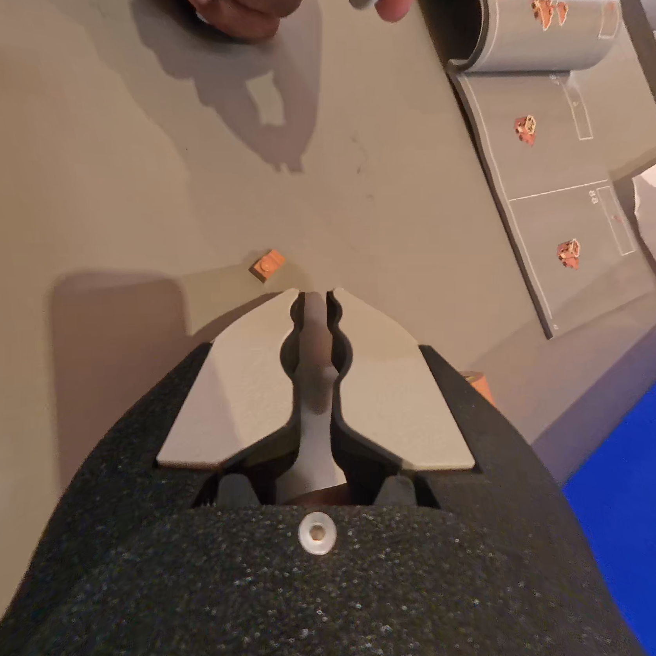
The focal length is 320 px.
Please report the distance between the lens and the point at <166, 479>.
6.1 centimetres or so.

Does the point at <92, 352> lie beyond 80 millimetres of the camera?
Yes.

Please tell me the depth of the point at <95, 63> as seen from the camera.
I'd say 13.4 centimetres.

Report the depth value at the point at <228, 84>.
It's about 15.6 centimetres away.

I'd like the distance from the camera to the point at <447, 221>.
It's about 19.5 centimetres away.

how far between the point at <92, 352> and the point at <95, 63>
Best guess: 13.1 centimetres.

